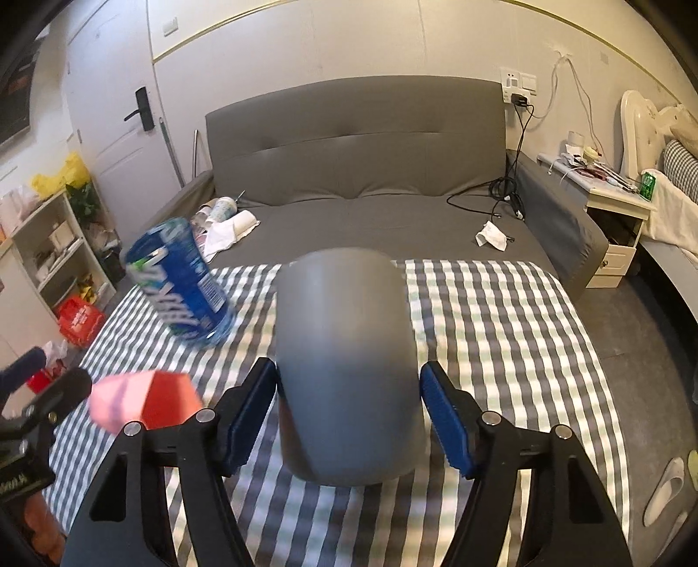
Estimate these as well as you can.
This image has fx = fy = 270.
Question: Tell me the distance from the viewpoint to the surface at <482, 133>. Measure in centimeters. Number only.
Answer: 73.9

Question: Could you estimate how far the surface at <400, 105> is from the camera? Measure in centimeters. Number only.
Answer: 74.2

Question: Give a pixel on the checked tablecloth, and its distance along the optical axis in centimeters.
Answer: <502, 340>, 19.4 cm

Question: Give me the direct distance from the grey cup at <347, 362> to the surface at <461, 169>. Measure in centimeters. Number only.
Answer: 95.0

